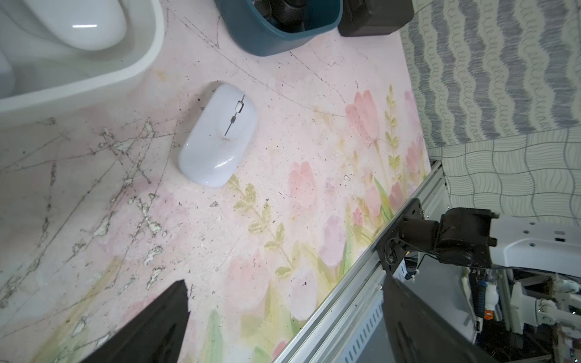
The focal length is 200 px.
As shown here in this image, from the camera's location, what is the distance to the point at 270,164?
0.272 metres

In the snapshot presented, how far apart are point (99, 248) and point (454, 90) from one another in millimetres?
756

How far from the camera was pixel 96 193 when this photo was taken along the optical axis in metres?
0.171

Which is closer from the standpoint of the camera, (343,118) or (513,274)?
(343,118)

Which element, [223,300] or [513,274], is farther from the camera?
[513,274]

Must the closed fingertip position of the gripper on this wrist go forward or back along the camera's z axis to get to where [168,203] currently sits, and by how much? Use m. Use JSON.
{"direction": "forward", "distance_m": 0.106}

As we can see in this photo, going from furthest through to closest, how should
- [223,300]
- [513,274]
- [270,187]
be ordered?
[513,274], [270,187], [223,300]

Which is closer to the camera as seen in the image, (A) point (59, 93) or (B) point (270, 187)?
(A) point (59, 93)

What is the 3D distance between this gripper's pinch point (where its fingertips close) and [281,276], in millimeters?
192

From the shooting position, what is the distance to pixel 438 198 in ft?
1.956

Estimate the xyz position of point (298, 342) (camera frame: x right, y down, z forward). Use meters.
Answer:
(0.017, 0.216, 0.282)

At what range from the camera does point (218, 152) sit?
0.209m

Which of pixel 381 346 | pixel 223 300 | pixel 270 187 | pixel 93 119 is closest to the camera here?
pixel 93 119

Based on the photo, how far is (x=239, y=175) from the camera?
24.6 centimetres

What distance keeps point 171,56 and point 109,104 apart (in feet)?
0.247

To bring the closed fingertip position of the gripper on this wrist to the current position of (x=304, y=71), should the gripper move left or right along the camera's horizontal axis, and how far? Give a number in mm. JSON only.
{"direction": "right", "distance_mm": 28}

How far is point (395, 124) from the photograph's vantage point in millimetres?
476

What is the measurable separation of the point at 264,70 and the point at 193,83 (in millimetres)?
98

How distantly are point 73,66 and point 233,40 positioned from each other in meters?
0.156

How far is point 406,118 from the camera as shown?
508 millimetres

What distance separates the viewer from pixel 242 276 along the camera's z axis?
24.1 cm

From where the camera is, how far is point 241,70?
0.255 metres

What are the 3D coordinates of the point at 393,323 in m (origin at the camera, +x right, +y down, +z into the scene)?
(0.047, 0.060, 0.089)

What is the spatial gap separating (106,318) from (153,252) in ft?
0.181

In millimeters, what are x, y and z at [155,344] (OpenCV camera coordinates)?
(-47, 56, 73)

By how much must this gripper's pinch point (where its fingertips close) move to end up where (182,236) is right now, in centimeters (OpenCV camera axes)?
(-10.6, 0.6, 11.2)

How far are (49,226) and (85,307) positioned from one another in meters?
0.066
